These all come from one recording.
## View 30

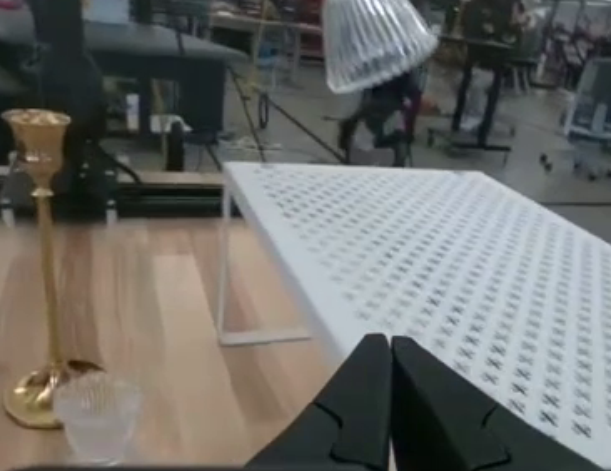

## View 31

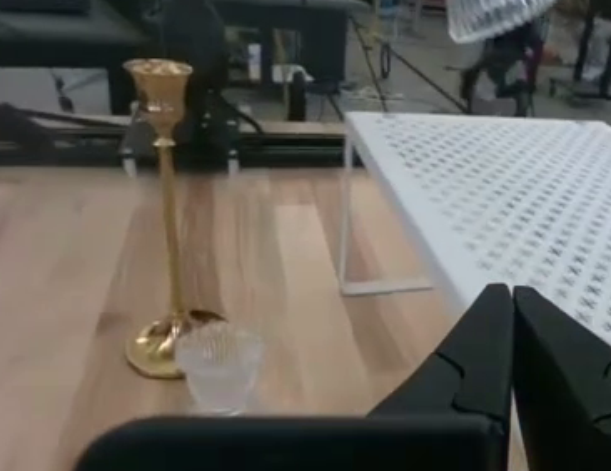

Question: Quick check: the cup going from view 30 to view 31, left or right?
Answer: Right

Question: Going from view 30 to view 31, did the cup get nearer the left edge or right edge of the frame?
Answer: Right edge

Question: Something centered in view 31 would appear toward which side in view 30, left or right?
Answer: Left

